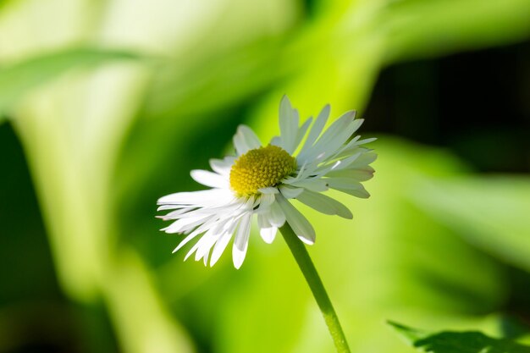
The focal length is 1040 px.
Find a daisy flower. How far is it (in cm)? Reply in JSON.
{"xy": [271, 184], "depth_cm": 10.8}
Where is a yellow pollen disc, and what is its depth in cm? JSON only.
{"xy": [260, 169], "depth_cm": 11.0}
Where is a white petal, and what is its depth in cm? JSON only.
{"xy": [197, 197], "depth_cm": 11.3}
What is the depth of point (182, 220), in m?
0.105
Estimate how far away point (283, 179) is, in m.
0.109
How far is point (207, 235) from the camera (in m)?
0.104
